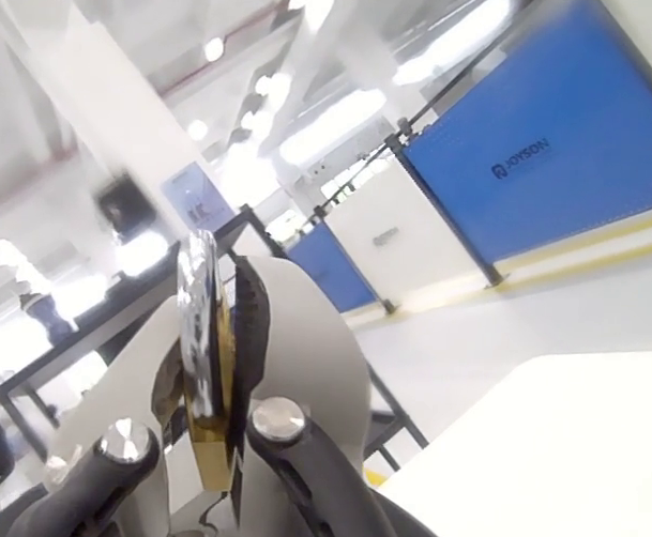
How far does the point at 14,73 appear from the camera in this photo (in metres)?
4.31

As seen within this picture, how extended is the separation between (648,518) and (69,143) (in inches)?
240.67

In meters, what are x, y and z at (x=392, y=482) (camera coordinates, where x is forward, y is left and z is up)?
(0.654, -0.085, -0.268)

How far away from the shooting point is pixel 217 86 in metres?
6.22

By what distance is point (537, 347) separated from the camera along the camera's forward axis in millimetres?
2429

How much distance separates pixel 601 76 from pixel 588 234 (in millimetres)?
857

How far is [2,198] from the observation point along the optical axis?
539.7cm

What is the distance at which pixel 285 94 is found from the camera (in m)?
6.51

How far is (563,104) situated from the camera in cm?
249.0

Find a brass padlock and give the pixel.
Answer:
[213, 436]

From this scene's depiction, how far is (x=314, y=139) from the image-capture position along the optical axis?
6.67m

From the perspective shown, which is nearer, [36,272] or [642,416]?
[642,416]

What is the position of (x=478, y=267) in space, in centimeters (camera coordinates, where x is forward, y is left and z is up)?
(353.2, -95.7, 0.6)

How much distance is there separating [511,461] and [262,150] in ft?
20.80

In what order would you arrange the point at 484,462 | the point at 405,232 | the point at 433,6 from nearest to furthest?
1. the point at 484,462
2. the point at 405,232
3. the point at 433,6

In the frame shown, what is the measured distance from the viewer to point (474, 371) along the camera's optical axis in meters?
2.65

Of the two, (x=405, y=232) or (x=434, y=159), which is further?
(x=405, y=232)

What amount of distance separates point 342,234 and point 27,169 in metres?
3.69
